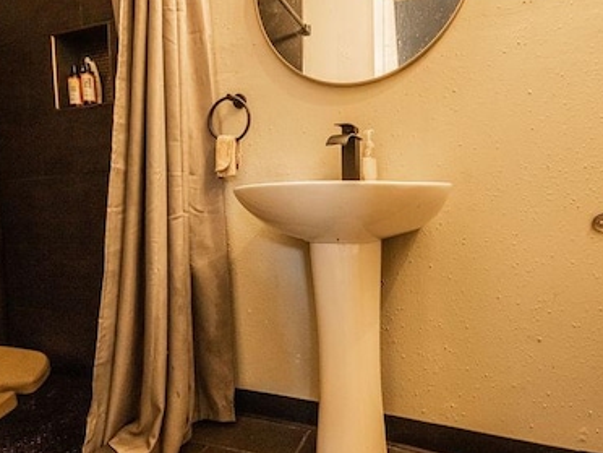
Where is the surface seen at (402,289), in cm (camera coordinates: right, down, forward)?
(31, 18, 107)

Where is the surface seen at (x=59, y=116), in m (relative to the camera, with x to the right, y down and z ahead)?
(-0.96, -0.45, 1.56)

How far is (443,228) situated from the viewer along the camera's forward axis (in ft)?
3.34

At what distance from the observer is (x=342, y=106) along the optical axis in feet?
3.63

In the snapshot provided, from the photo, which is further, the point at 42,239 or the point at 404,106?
the point at 42,239

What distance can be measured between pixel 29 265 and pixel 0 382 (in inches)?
18.2

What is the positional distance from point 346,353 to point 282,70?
34.3 inches

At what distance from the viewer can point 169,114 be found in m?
1.09

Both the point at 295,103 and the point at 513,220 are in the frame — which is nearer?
the point at 513,220

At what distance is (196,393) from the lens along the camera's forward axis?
4.13 ft

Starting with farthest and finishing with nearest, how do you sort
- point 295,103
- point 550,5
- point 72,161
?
point 72,161 > point 295,103 > point 550,5

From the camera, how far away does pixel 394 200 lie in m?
0.76

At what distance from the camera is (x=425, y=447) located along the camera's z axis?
1080mm

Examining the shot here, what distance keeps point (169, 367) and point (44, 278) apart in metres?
0.89

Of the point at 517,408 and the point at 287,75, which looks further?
the point at 287,75

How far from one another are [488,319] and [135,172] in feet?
3.46

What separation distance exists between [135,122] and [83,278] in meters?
0.81

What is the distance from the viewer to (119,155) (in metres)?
1.07

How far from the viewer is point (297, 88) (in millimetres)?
1164

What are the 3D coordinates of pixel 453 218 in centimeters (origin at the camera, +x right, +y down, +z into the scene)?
(43, -2, 101)

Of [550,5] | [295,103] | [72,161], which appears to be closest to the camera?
[550,5]

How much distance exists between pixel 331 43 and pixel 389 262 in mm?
678

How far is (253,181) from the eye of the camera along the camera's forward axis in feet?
4.07
